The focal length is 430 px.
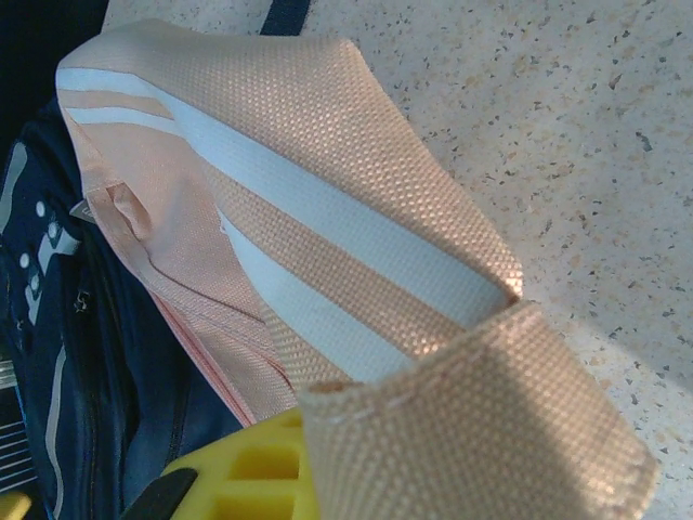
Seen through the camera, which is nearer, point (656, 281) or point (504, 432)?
point (504, 432)

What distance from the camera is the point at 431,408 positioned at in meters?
0.051

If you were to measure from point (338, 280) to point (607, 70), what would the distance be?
0.148m

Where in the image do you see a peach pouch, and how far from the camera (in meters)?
[325,217], 0.067 meters

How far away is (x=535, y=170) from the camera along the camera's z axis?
170 millimetres

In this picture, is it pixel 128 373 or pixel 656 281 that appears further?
pixel 128 373

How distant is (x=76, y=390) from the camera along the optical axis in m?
0.261

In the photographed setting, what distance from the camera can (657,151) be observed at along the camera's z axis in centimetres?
14.4

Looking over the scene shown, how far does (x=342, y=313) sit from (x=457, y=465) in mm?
26

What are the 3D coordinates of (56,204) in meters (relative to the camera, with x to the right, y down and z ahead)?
(-0.246, -0.051, 0.355)

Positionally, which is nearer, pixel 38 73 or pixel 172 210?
pixel 172 210

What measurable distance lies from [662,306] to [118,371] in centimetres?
27.4

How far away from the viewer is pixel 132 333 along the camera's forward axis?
25.3 centimetres

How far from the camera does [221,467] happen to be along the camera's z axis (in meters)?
0.064

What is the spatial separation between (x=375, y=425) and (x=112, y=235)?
175 millimetres

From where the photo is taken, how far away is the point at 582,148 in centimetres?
15.9

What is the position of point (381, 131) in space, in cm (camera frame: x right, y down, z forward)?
(0.6, -2.2, 7.1)

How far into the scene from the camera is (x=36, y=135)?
0.389 metres
